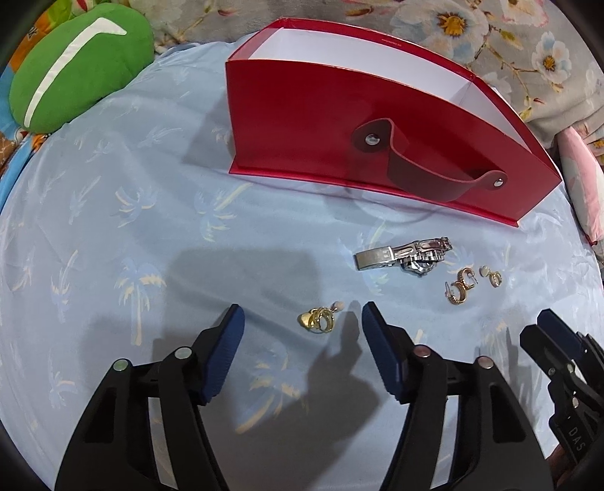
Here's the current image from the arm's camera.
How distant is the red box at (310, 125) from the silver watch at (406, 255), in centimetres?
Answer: Approx. 10.7 cm.
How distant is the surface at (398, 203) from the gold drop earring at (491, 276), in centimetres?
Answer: Approx. 11.2 cm.
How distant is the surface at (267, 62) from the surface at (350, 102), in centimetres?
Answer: Approx. 5.4 cm.
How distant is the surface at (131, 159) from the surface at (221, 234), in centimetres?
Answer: Approx. 14.1 cm.
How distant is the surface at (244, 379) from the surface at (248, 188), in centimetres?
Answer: Approx. 12.8 cm.
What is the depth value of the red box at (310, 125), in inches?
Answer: Approx. 5.3 in.
